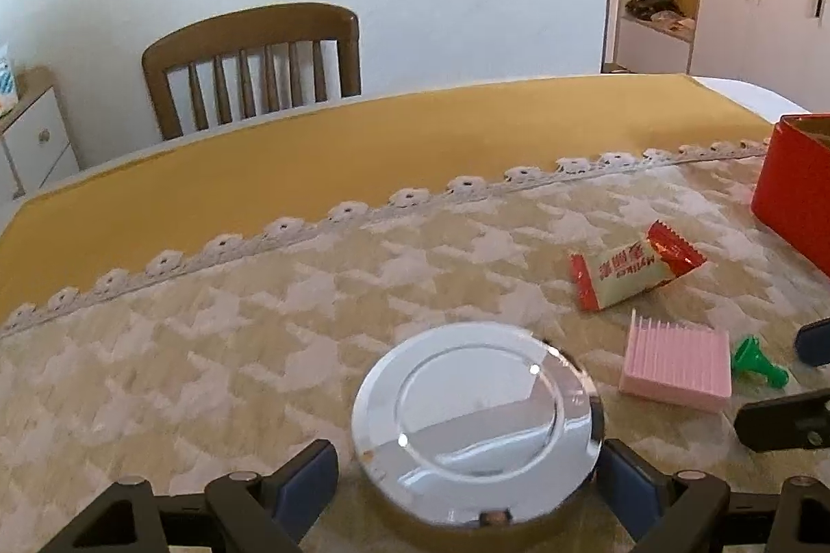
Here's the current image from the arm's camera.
<question>If I flick the red wrapper sideways toward whichever left-or-right border of the image is closest, does it go right or left?</question>
<answer>right</answer>
<question>Is the red wrapper closer to the image's left edge than to its right edge?</question>
<answer>no</answer>
